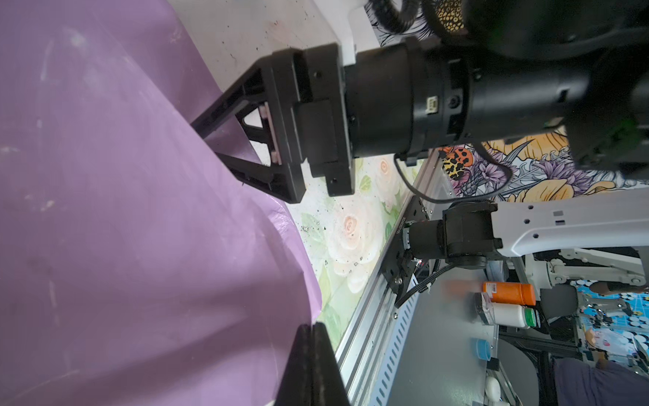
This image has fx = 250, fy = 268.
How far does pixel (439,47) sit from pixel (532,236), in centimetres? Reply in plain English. Straight-line distance, pixel (532,236) to pixel (439,47): 30.3 cm.
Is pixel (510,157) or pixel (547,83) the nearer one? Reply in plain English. Of pixel (510,157) and pixel (547,83), the lower depth value goes to pixel (547,83).
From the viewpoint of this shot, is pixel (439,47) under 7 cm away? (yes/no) No
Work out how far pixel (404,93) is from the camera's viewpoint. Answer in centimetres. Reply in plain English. Seen from the camera, pixel (404,93) lies at a depth of 12.4 cm.
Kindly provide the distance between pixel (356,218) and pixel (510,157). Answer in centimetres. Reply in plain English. As the crow flies, pixel (356,218) to pixel (510,157) is 46.5 cm.
